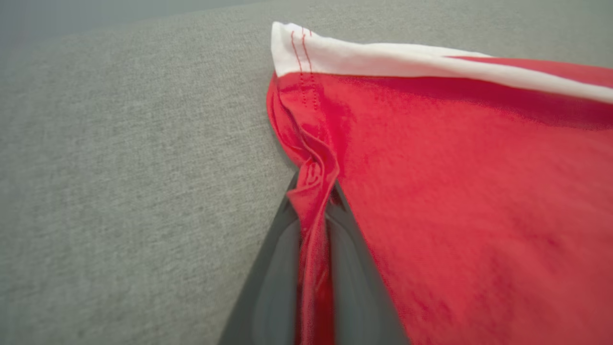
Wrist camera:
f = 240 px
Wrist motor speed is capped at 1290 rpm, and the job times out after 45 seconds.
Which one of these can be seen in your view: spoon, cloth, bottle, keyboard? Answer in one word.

Cloth

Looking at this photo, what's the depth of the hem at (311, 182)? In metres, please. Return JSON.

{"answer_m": 0.091}

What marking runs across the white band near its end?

Red lines of stitching

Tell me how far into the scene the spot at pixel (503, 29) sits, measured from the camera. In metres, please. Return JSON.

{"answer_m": 0.189}

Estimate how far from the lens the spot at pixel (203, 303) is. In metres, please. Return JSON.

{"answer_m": 0.075}

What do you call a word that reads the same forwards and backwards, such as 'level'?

It is called a palindrome.

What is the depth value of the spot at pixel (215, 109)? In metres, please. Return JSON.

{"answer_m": 0.119}

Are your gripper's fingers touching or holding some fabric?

Yes, the fingers are pinching a fold of the cloth.

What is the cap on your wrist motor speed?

1290 rpm

